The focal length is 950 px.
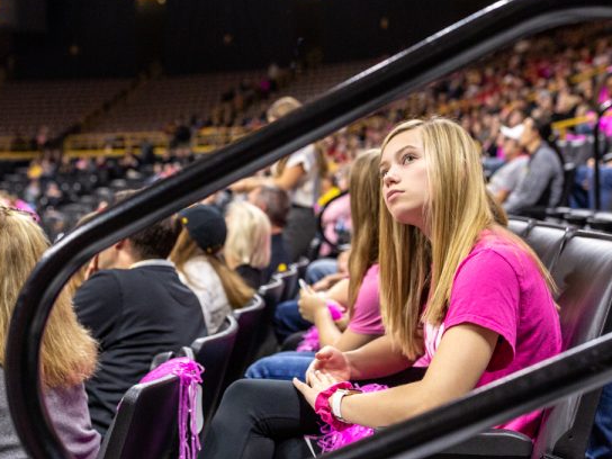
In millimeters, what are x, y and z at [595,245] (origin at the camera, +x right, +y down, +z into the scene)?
(515, 29, 1723)

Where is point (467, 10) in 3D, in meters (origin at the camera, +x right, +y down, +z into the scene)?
(2.89, -3.92, 17.21)

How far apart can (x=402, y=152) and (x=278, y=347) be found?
218 centimetres

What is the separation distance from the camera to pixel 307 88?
18092 mm

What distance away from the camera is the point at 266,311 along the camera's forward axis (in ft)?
10.5

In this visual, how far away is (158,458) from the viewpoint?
1729 mm

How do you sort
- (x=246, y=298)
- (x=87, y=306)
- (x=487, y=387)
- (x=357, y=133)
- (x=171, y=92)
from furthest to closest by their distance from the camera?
(x=171, y=92), (x=357, y=133), (x=246, y=298), (x=87, y=306), (x=487, y=387)

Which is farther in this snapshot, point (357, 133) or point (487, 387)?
point (357, 133)

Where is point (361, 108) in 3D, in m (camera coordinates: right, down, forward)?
(0.06, -0.12, 0.96)

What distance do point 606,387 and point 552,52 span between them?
12.7 metres

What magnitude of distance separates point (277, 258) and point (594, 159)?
157cm

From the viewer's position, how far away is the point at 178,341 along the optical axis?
250 cm

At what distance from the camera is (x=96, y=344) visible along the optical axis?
1.90m

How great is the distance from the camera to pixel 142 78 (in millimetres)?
21111

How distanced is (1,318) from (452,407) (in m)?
1.01

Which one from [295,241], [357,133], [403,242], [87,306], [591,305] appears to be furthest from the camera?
[357,133]

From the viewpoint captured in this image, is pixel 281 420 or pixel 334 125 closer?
pixel 334 125

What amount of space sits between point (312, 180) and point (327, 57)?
13.6 metres

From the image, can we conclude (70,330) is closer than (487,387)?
No

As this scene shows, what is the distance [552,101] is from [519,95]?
81.8 inches

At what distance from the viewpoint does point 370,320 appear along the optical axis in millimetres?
2489

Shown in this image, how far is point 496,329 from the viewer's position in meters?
1.51

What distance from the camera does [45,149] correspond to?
18897 mm
